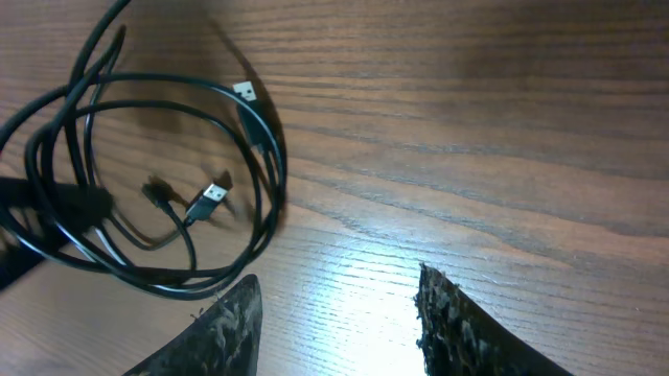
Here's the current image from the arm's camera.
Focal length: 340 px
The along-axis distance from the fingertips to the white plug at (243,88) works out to 15.0 cm.
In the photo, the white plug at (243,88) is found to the left of the gripper.
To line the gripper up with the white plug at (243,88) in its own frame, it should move 5.7 cm to the left and 3.8 cm up.
